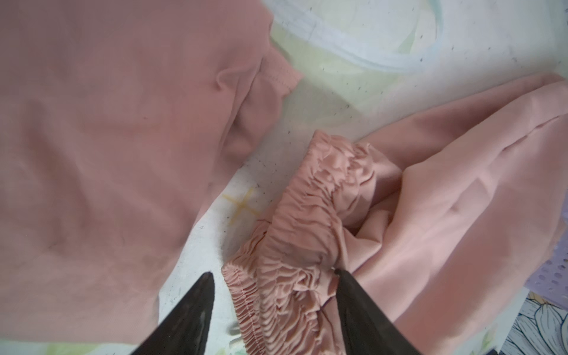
1. I'd like the distance from the camera to the surface at column 212, row 95. In cm, please.
10.6cm
2. How far does the surface at column 231, row 85 lie from the point of view of this shot (cm)?
11.1cm
3. How far does the surface at column 81, row 75 lie from the point of view of this shot (cm)?
8.5cm
4. Verify: the surface at column 88, row 210 has smaller depth from the camera than the surface at column 345, row 111.
yes
5. How far into the scene is the surface at column 182, row 204, counting from the camera (cm)?
10.4cm
6. Can you tell how far the surface at column 129, row 308 is from the camera (cm)?
10.0cm
